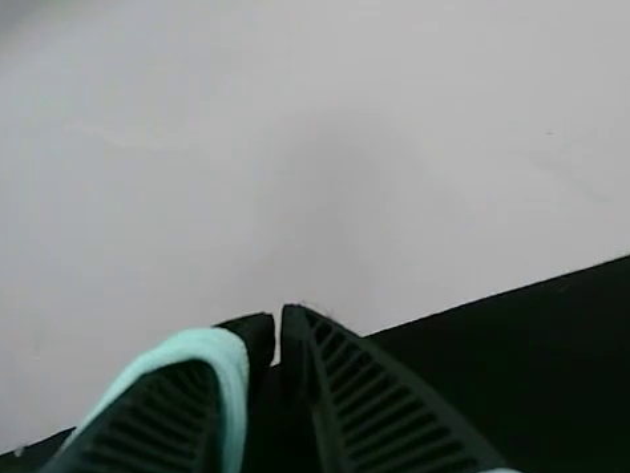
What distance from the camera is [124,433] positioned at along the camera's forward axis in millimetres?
93

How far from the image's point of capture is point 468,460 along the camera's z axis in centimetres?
8.8

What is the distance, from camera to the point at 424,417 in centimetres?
9.6

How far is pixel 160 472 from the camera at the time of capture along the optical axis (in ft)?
0.289

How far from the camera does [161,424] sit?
0.316 ft
